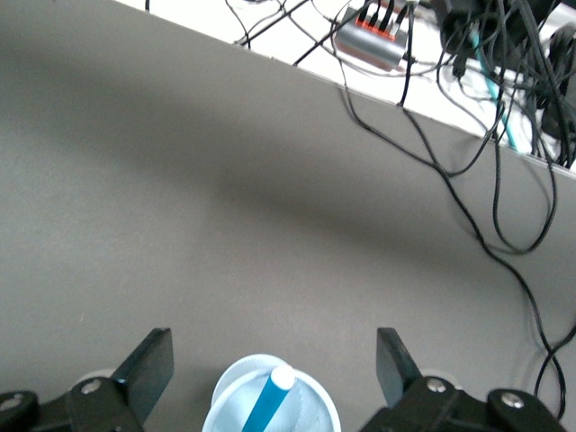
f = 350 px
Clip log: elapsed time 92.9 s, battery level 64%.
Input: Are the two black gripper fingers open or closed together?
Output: They are open, with a wide gap between them.
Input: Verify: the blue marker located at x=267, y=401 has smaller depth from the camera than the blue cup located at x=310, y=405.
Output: yep
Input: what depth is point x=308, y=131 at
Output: about 0.408 m
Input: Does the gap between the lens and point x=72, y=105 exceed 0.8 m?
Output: nope
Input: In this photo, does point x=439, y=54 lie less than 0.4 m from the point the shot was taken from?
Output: nope
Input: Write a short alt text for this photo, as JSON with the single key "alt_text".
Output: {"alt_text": "Two black gripper fingers on either side of a pale blue cup on a grey surface, with tangled cables at the upper right"}
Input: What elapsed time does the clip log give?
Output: 92.9 s
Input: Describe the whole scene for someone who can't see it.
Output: A pale blue cup holding a blue stick with a white end sits between two black gripper fingers at the bottom of a plain grey surface. Black cables trail across the surface on the right, coming from a tangle of wires and electronic devices in the bright area at the top.
